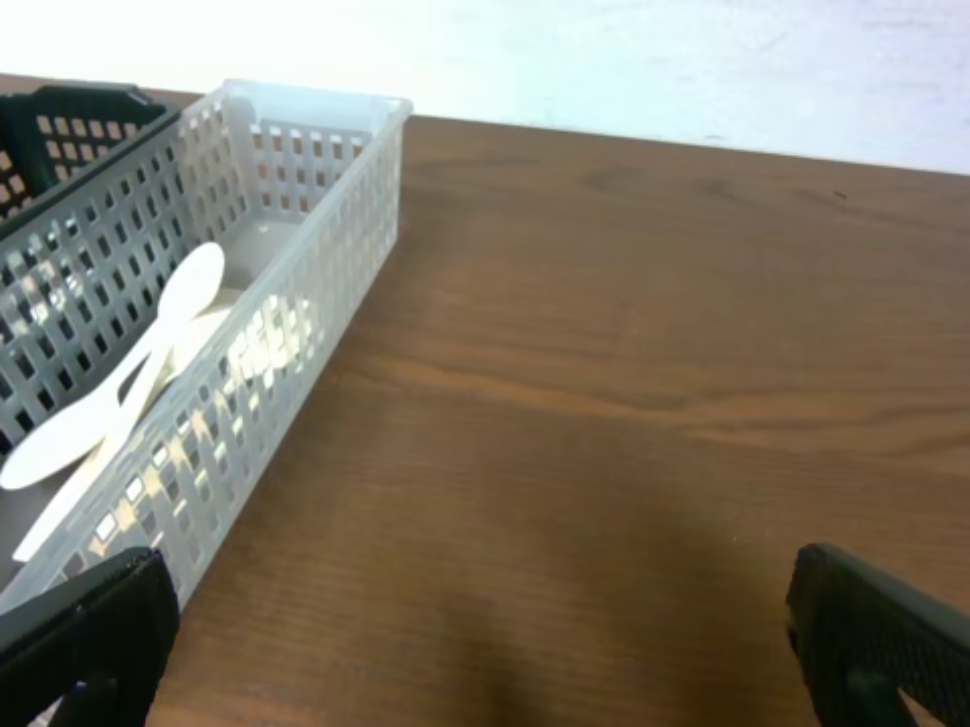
Q1. Is the white spoon at pixel (x=67, y=435) within a radius of 330 mm around the gripper fingertips? (yes/no)
A1. yes

